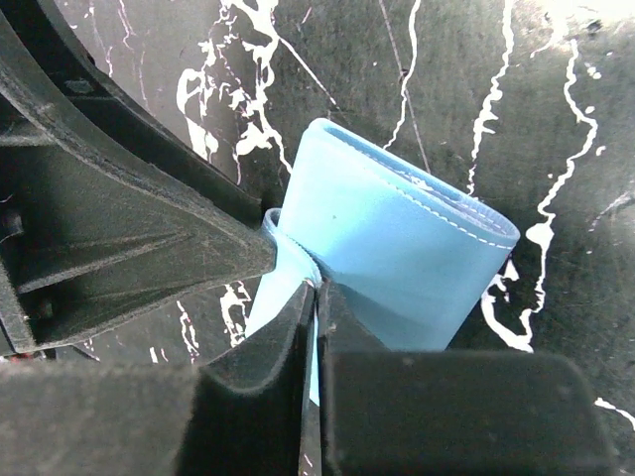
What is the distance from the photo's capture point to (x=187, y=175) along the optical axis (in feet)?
0.533

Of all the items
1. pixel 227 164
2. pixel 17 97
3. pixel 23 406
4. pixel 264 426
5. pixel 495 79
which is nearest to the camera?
pixel 23 406

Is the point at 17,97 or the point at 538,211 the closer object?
the point at 17,97

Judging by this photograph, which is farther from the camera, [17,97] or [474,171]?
[474,171]

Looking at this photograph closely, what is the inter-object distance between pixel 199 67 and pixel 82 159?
90 mm

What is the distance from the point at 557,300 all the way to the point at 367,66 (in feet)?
0.310

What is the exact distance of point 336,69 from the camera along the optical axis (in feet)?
0.473

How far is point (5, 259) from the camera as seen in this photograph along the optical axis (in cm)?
10.8

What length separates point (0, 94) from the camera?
9.6 centimetres

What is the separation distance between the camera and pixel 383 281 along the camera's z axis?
5.41 inches

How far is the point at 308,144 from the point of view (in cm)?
13.8

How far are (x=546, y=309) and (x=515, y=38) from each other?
80 millimetres

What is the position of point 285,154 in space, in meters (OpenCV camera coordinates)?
(-0.012, -0.032, 0.168)

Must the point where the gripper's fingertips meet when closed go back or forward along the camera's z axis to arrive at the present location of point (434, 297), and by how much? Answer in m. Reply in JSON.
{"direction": "back", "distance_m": 0.020}

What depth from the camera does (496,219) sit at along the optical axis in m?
0.119

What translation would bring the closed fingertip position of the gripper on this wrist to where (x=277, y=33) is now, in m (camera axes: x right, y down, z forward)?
(-0.014, -0.091, 0.003)

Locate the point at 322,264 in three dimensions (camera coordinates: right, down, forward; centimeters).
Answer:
(0.2, 0.9, 14.9)

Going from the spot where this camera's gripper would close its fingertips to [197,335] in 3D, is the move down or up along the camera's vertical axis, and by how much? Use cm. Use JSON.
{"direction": "down", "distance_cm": 3.6}

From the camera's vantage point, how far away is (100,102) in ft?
0.462

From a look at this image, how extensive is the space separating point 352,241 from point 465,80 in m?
0.059

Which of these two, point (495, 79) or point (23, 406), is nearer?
point (23, 406)

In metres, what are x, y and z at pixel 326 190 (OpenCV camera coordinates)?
(0.003, -0.015, 0.139)

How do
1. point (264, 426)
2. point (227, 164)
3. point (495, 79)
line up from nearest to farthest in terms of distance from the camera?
1. point (264, 426)
2. point (495, 79)
3. point (227, 164)

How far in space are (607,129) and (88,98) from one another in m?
0.151

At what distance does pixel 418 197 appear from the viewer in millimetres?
123

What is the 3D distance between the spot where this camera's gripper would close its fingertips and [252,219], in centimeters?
4.7
